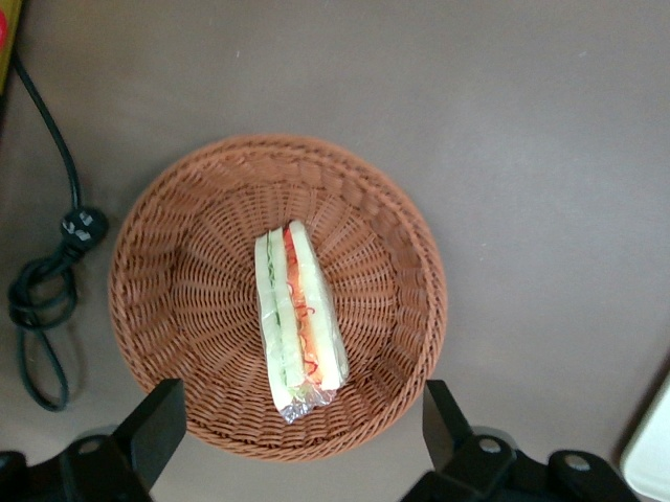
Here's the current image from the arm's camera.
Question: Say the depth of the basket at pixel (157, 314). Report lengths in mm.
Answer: The depth is 384 millimeters.

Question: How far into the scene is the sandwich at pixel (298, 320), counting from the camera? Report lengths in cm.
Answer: About 30 centimeters.

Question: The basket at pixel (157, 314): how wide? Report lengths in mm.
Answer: I'd put it at 289 millimeters.

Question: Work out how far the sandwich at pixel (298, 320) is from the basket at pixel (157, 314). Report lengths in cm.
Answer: I'd say 16 centimeters.

